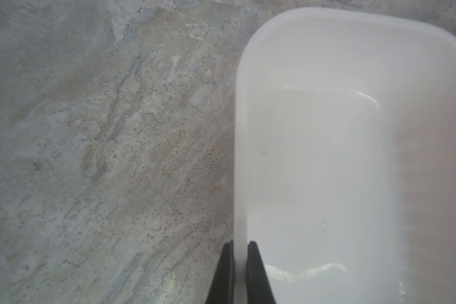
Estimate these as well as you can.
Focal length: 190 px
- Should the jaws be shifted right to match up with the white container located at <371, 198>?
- yes
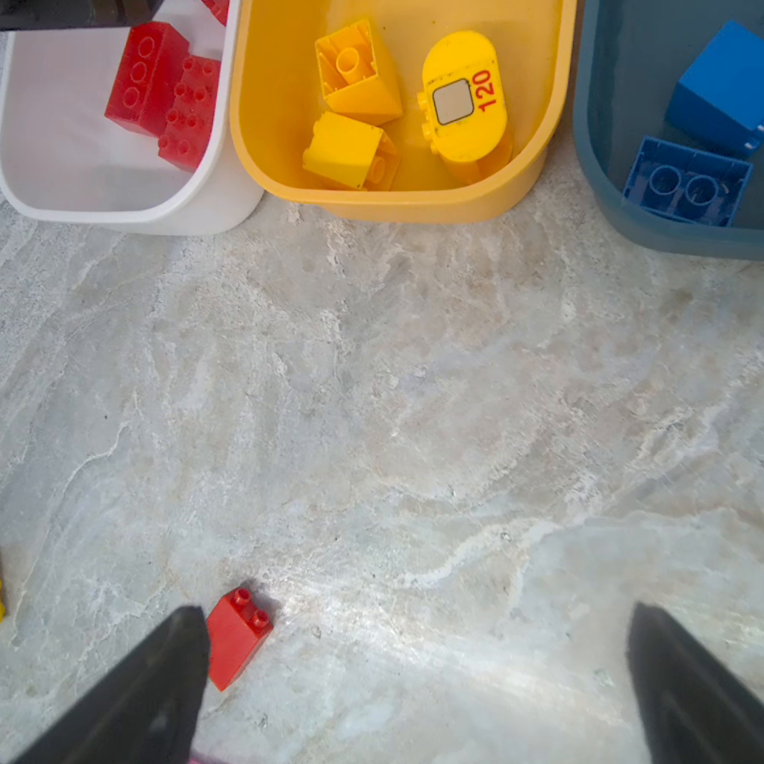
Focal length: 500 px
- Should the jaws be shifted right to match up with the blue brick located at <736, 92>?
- yes
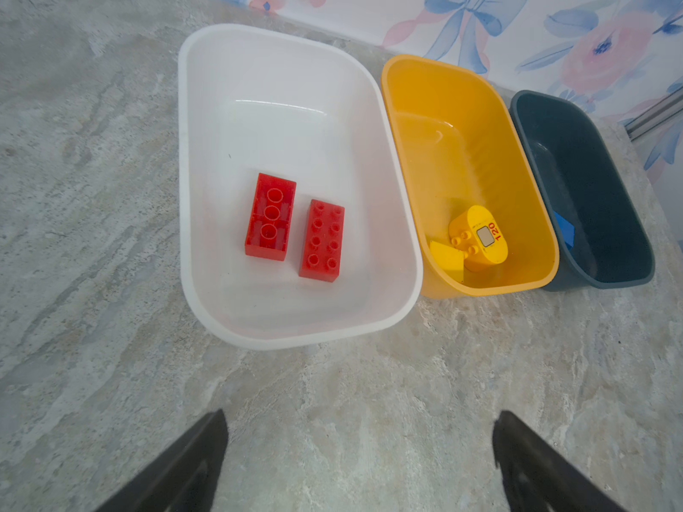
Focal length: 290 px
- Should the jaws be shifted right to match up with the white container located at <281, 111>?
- no
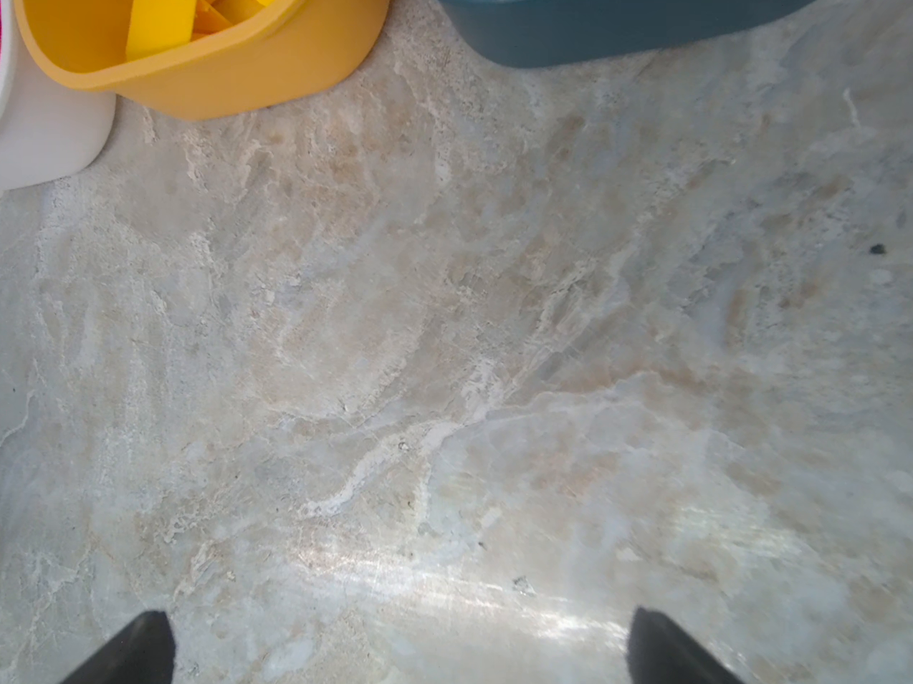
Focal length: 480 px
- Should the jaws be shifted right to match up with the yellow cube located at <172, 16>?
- no
